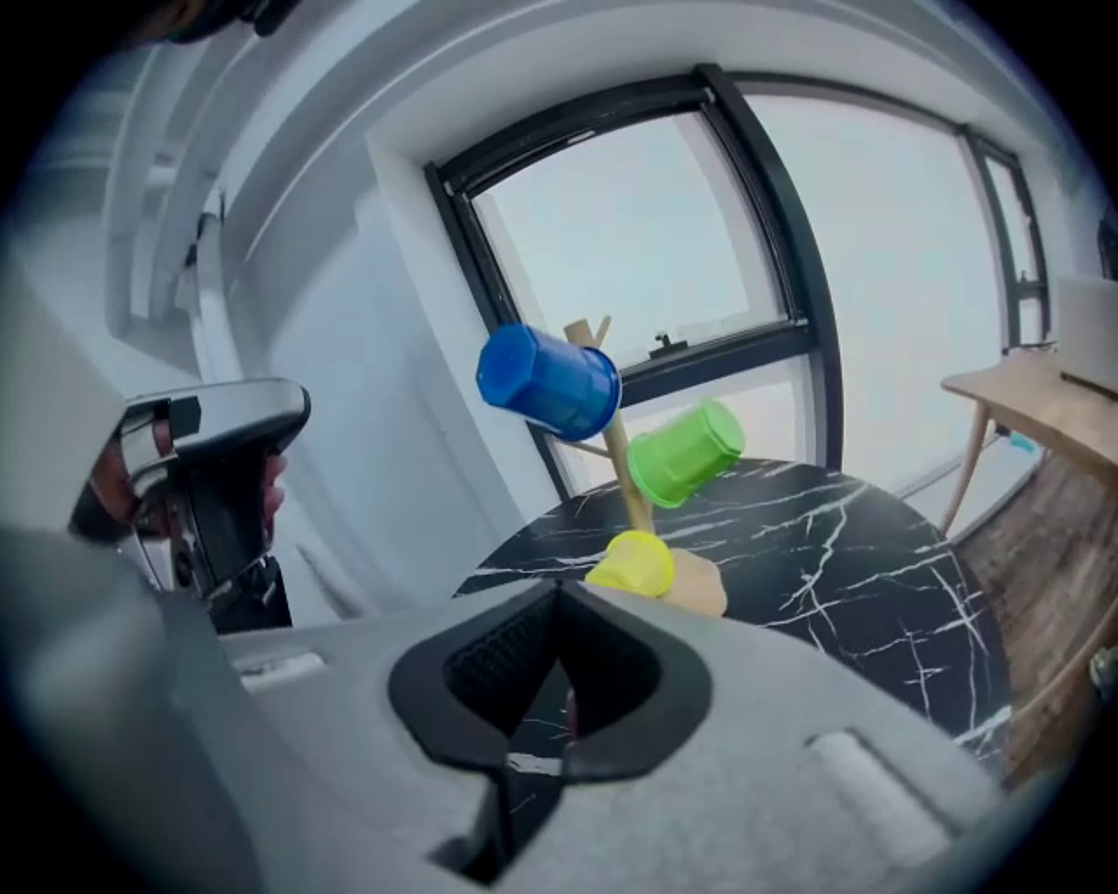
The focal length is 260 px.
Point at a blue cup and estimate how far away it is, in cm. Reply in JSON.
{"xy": [551, 381], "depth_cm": 13.8}
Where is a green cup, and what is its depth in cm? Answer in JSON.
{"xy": [683, 453], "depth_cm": 18.4}
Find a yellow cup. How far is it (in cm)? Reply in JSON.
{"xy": [633, 566], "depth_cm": 19.8}
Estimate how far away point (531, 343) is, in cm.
13.0
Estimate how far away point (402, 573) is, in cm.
86.1
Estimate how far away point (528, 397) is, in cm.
13.6
